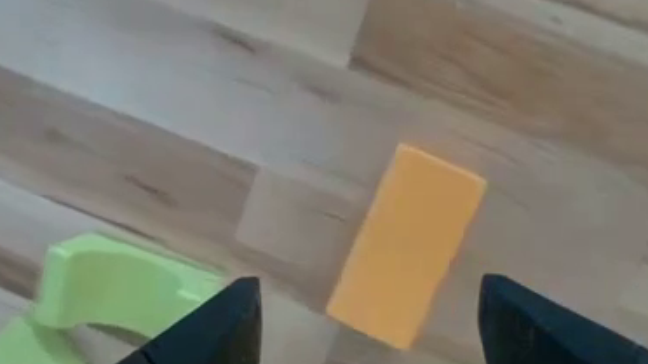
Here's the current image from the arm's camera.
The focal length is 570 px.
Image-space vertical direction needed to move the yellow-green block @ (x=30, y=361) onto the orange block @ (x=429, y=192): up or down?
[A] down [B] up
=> B
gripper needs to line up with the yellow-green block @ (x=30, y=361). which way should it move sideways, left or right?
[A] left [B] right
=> A
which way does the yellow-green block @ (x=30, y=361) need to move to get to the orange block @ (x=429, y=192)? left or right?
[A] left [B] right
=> B
